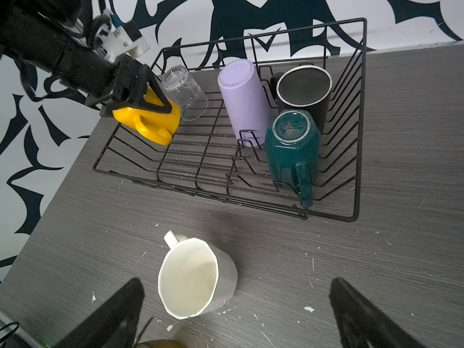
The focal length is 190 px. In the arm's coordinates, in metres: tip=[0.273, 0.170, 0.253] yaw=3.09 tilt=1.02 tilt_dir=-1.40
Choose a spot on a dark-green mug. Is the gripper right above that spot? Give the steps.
Dark-green mug: at (293, 133)
Going straight down, the gripper lands at: (295, 292)
Error right in the picture ≈ 0.034 m
Error up in the picture ≈ 0.158 m
Picture right, in the arm's axes = (cos(yaw), sin(yaw)) = (cos(3.09), sin(3.09)) = (-0.999, 0.052)
Picture up, in the arm's axes = (-sin(yaw), cos(yaw)) = (-0.052, -0.999)
Move = error right · picture right + error up · picture up = 0.034 · (-0.999, 0.052) + 0.158 · (-0.052, -0.999) = (-0.042, -0.156) m
Goal = tip + move = (0.273, 0.170) + (-0.042, -0.156) = (0.231, 0.014) m
Distance to move = √((-0.042)² + (-0.156)²) = 0.162 m
Lined up (within 0.02 m)? 0.162 ≥ 0.02, so no
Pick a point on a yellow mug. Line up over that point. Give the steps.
Yellow mug: at (156, 126)
Going straight down, the gripper lands at: (295, 292)
Error right in the picture ≈ -0.197 m
Error up in the picture ≈ 0.240 m
Picture right, in the arm's axes = (cos(yaw), sin(yaw)) = (cos(3.09), sin(3.09)) = (-0.999, 0.052)
Picture up, in the arm's axes = (-sin(yaw), cos(yaw)) = (-0.052, -0.999)
Move = error right · picture right + error up · picture up = -0.197 · (-0.999, 0.052) + 0.240 · (-0.052, -0.999) = (0.184, -0.250) m
Goal = tip + move = (0.273, 0.170) + (0.184, -0.250) = (0.457, -0.080) m
Distance to move = √(0.184² + (-0.250)²) = 0.310 m
Lined up before the move (within 0.02 m)? 0.310 ≥ 0.02, so no
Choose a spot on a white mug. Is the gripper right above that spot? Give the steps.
White mug: at (198, 274)
Going straight down, the gripper lands at: (295, 292)
Error right in the picture ≈ -0.143 m
Error up in the picture ≈ 0.022 m
Picture right, in the arm's axes = (cos(yaw), sin(yaw)) = (cos(3.09), sin(3.09)) = (-0.999, 0.052)
Picture up, in the arm's axes = (-sin(yaw), cos(yaw)) = (-0.052, -0.999)
Move = error right · picture right + error up · picture up = -0.143 · (-0.999, 0.052) + 0.022 · (-0.052, -0.999) = (0.142, -0.029) m
Goal = tip + move = (0.273, 0.170) + (0.142, -0.029) = (0.415, 0.141) m
Distance to move = √(0.142² + (-0.029)²) = 0.145 m
Lined up (within 0.02 m)? 0.145 ≥ 0.02, so no
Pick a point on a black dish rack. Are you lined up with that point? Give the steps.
Black dish rack: at (210, 166)
Going straight down, the gripper lands at: (295, 292)
Error right in the picture ≈ -0.154 m
Error up in the picture ≈ 0.228 m
Picture right, in the arm's axes = (cos(yaw), sin(yaw)) = (cos(3.09), sin(3.09)) = (-0.999, 0.052)
Picture up, in the arm's axes = (-sin(yaw), cos(yaw)) = (-0.052, -0.999)
Move = error right · picture right + error up · picture up = -0.154 · (-0.999, 0.052) + 0.228 · (-0.052, -0.999) = (0.142, -0.236) m
Goal = tip + move = (0.273, 0.170) + (0.142, -0.236) = (0.415, -0.066) m
Distance to move = √(0.142² + (-0.236)²) = 0.275 m
Lined up (within 0.02 m)? 0.275 ≥ 0.02, so no
